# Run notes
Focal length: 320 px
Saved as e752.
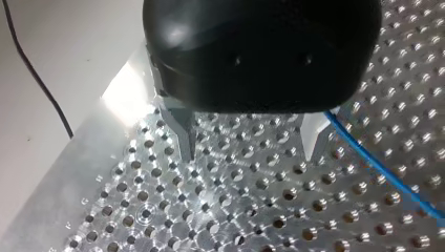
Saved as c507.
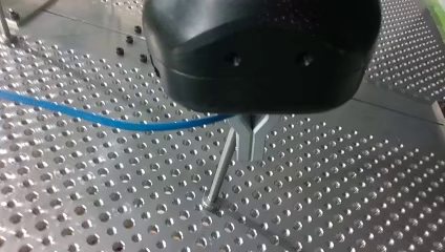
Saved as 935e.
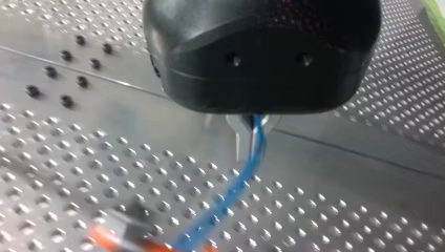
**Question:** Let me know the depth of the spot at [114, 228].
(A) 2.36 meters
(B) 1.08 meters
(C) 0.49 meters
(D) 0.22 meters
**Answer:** (D)

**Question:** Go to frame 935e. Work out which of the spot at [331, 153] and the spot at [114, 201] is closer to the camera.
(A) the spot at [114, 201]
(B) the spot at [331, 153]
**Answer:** (A)

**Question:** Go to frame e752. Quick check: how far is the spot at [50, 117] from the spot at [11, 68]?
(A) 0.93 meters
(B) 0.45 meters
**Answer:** (B)

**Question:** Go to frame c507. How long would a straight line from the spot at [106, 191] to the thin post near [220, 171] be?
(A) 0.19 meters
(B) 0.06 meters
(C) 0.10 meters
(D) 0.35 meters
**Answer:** (C)

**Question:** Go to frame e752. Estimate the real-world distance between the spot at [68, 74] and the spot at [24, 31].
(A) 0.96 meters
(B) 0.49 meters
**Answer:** (B)

